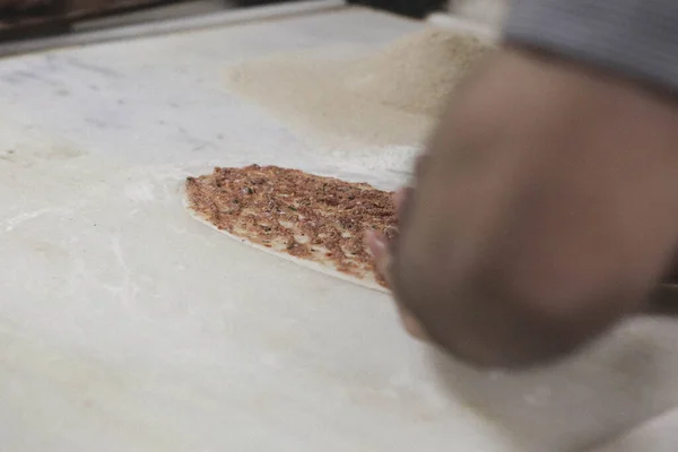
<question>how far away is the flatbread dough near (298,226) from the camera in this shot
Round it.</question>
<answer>Depth: 133 cm.</answer>
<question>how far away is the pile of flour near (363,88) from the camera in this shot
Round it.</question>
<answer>Depth: 189 cm.</answer>
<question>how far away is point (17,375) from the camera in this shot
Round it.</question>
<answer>Depth: 108 cm.</answer>
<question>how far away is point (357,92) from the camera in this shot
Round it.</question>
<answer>Depth: 189 cm.</answer>
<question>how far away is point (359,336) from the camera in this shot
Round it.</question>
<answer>Depth: 118 cm.</answer>
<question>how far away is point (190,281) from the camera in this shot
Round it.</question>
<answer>Depth: 123 cm.</answer>
